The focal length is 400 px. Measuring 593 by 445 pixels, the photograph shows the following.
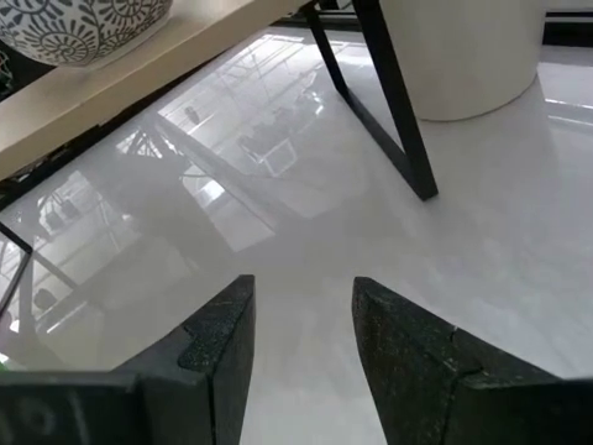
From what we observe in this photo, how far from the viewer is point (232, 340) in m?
0.073

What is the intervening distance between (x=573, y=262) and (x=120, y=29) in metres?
0.269

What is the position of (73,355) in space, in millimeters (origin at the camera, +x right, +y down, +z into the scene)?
(-180, 107, 307)

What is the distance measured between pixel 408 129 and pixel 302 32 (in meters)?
0.460

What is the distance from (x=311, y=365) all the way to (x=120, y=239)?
27.7 centimetres

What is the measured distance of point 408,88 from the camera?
1.003ft

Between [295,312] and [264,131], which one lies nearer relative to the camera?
[295,312]

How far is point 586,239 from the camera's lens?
20.8 centimetres

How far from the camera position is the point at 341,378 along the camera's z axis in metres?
0.208

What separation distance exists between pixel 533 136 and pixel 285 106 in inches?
10.34

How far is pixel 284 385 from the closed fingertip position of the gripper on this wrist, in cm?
13.0

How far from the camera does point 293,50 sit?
1.912 ft

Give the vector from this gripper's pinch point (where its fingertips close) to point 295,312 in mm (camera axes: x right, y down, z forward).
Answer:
(-4, 37, 139)

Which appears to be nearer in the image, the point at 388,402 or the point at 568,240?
the point at 388,402

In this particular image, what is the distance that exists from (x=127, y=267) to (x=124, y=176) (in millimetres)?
202

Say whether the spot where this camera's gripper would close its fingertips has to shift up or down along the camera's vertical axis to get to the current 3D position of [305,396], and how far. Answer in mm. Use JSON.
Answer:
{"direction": "down", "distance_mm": 72}

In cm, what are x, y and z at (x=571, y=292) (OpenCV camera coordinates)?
(12.8, 3.3, 19.3)

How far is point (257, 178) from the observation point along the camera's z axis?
0.376m

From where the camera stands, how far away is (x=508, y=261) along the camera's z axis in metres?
0.216

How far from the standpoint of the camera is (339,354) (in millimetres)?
218

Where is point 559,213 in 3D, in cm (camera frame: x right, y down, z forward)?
(14.2, -0.5, 22.4)

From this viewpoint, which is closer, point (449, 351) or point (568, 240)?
point (449, 351)

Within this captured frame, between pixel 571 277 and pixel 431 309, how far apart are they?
0.065 meters

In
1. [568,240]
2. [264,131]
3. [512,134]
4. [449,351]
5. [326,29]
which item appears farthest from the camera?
[326,29]

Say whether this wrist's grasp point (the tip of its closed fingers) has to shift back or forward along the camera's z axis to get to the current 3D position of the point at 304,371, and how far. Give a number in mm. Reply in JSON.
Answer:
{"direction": "forward", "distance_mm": 109}

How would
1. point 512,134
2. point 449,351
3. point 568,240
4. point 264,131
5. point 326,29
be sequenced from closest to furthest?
point 449,351
point 568,240
point 512,134
point 264,131
point 326,29

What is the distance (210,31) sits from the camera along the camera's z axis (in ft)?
0.601
